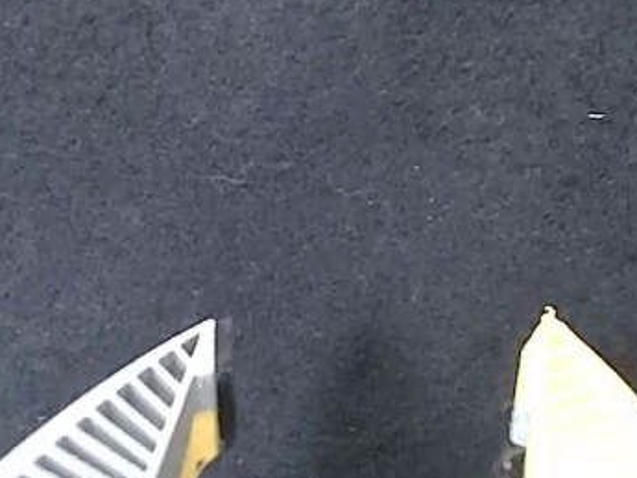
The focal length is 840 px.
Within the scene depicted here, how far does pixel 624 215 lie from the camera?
146mm

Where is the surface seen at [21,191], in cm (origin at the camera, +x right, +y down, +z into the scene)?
(-5.4, -0.9, 15.1)

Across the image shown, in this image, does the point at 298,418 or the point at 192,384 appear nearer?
the point at 192,384

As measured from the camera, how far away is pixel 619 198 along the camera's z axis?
0.481 feet

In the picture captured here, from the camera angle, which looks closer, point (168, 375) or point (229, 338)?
point (168, 375)

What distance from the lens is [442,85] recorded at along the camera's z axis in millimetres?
151

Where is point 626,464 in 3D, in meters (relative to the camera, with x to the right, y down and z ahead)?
(0.032, 0.023, 0.090)

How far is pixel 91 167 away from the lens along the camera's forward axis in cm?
15.1

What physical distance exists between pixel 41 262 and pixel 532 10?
9.9 centimetres

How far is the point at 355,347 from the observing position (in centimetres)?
14.4

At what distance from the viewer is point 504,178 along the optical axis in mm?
148

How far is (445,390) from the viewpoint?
0.142 m

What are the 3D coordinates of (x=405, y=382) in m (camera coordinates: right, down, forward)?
(0.015, 0.024, 0.143)

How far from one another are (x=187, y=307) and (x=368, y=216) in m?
0.035

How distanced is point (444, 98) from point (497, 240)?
27mm

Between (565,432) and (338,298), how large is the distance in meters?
0.056

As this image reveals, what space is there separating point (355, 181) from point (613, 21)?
0.054 m

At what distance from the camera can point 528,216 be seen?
0.481 feet

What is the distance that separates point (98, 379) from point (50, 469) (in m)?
0.049

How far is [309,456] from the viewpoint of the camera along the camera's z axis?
0.142 meters

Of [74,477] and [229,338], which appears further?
[229,338]
